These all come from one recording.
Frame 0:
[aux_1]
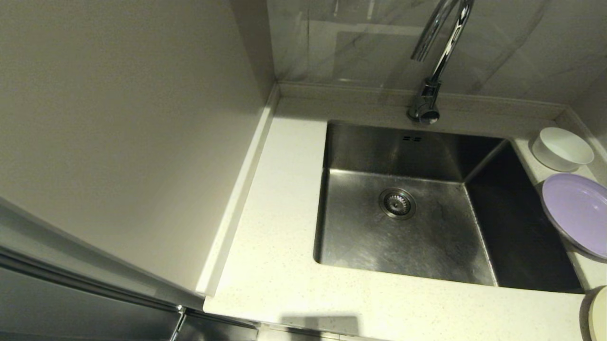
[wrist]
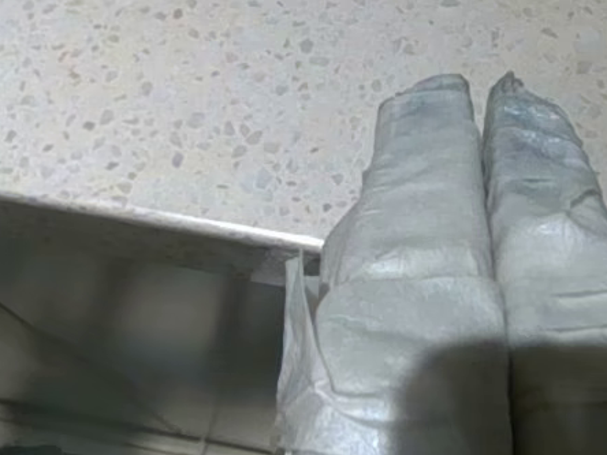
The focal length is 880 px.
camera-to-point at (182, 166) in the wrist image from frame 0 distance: 26.0 centimeters
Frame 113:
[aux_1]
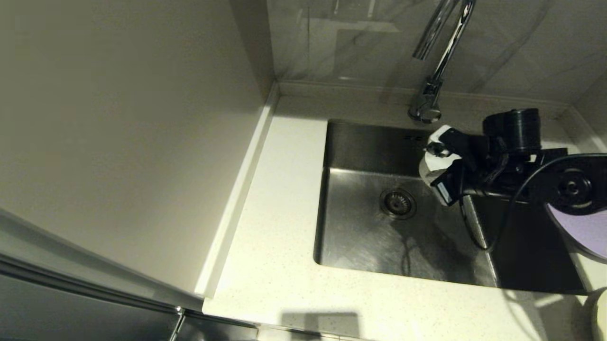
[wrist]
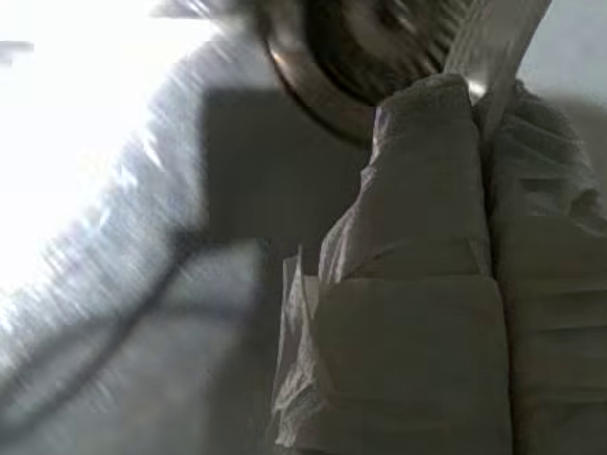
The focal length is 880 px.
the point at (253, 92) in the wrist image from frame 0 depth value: 26.6 centimeters
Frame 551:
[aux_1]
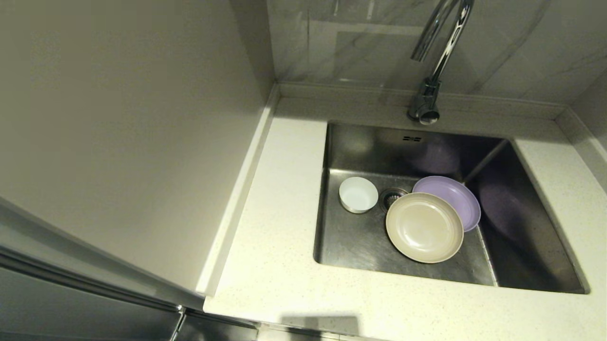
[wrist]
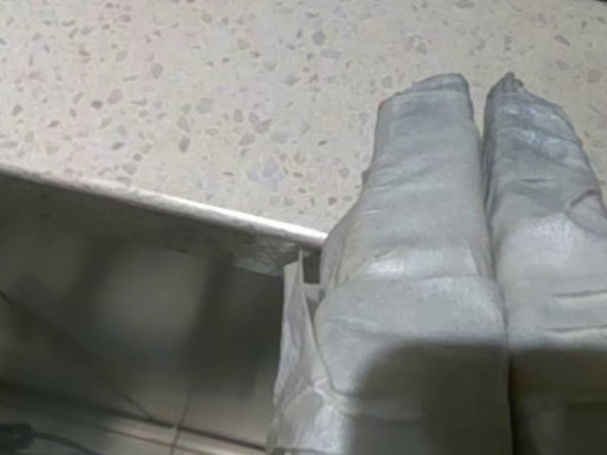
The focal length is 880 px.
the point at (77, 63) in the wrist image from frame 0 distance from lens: 27.5 centimeters
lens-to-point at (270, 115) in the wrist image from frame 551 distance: 26.1 centimeters
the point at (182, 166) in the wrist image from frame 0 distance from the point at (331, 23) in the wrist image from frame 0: 6.4 centimeters
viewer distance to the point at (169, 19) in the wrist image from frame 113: 34.5 centimeters
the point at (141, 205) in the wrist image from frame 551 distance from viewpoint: 25.7 centimeters
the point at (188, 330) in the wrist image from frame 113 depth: 36.5 centimeters
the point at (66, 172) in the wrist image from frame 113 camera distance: 34.6 centimeters
